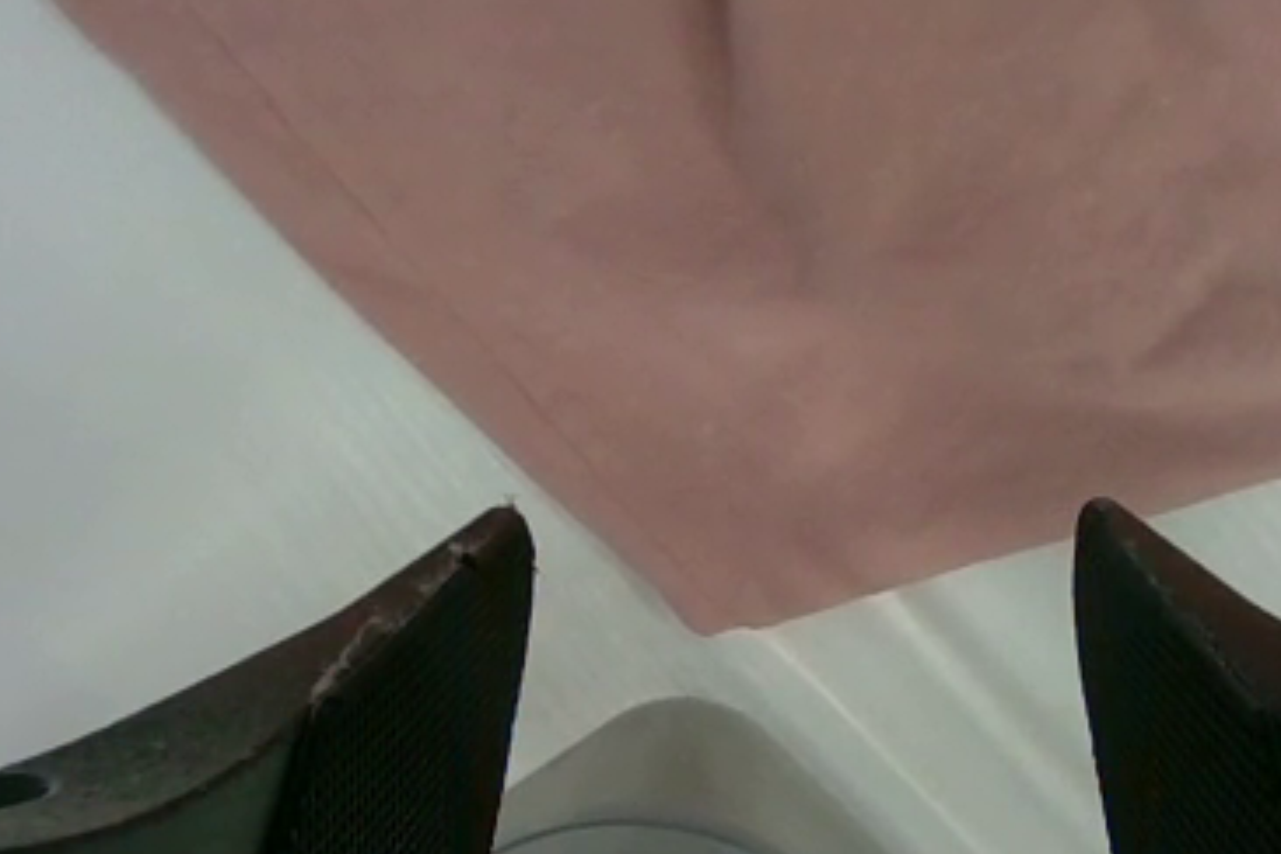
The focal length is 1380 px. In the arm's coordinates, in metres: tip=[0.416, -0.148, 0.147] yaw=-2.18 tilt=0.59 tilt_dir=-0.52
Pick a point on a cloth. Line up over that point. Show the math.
Cloth: at (929, 29)
Where the gripper would land: (836, 257)
Offset right in the picture ≈ 0.018 m
Offset up in the picture ≈ 0.046 m
Picture right, in the arm's axes = (cos(yaw), sin(yaw)) = (cos(-2.18), sin(-2.18)) = (-0.572, -0.820)
Picture up, in the arm's axes = (-sin(yaw), cos(yaw)) = (0.820, -0.572)
Move = offset right · picture right + offset up · picture up = 0.018 · (-0.572, -0.820) + 0.046 · (0.820, -0.572) = (0.027, -0.041) m
Target = tip + move = (0.416, -0.148) + (0.027, -0.041) = (0.443, -0.189) m
Length of the move = √(0.027² + (-0.041)²) = 0.049 m
Already lined up (within 0.02 m)? 0.049 ≥ 0.02, so no
